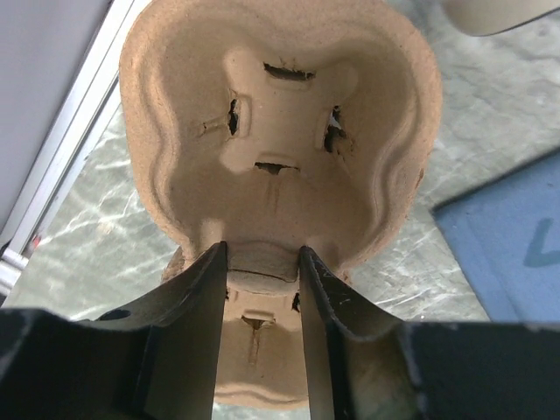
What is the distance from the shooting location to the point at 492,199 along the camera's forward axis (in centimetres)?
19.0

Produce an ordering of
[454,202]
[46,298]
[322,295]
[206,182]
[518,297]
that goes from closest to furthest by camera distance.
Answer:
1. [322,295]
2. [206,182]
3. [454,202]
4. [518,297]
5. [46,298]

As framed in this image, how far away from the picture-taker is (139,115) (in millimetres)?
112

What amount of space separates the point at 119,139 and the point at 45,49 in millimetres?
62

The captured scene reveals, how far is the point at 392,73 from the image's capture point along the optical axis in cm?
10.6

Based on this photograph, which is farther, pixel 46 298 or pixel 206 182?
pixel 46 298

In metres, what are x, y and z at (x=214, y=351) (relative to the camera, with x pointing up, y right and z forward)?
(-0.046, -0.021, 0.112)

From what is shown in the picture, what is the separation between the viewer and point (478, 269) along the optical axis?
0.22 metres

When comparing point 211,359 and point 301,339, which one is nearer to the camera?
point 211,359

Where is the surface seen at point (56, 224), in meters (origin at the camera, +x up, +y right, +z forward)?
(-0.008, -0.155, 0.236)

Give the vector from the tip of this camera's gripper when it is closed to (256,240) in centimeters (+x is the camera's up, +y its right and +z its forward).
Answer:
(0.6, -0.3, -0.5)

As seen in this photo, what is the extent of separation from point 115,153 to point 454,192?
0.669 feet

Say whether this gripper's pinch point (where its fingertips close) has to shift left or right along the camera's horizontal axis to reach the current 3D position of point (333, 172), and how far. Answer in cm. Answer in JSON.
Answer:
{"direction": "right", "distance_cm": 3.1}

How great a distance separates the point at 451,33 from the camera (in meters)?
0.16

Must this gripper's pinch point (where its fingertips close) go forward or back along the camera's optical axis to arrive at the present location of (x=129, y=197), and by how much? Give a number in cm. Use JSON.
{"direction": "forward", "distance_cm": 7.0}

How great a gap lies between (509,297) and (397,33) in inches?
8.37

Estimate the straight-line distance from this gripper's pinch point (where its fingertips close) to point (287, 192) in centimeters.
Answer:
2.9

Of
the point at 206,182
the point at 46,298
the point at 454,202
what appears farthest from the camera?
the point at 46,298

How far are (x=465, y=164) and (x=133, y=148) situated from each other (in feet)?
0.57

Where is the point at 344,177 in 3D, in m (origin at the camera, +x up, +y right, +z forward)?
(0.015, 0.029, 0.151)

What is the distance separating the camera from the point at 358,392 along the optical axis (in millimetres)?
54

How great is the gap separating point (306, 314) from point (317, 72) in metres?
0.09

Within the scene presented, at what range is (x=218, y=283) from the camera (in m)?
0.12

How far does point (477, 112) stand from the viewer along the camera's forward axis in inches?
7.00

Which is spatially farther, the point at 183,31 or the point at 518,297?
the point at 518,297

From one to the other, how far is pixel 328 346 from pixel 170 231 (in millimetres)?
92

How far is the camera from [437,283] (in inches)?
9.34
